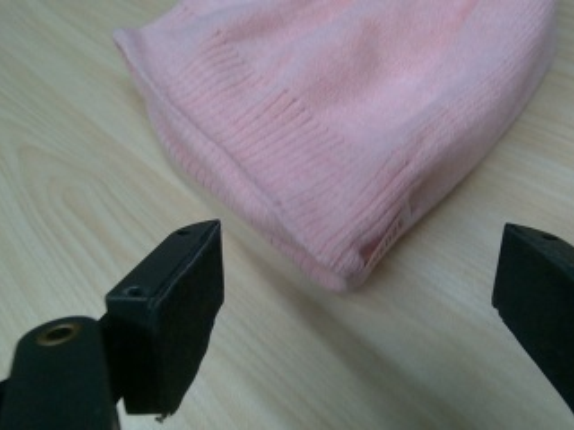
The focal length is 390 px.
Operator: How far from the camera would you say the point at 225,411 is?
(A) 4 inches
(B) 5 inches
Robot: B
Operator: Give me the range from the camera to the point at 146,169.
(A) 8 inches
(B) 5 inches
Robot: A
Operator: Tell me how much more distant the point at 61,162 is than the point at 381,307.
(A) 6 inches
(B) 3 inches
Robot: B
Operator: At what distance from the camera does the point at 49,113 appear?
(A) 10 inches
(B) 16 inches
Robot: A
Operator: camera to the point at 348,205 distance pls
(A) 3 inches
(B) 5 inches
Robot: B
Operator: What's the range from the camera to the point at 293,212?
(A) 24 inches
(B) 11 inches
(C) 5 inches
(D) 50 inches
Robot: C
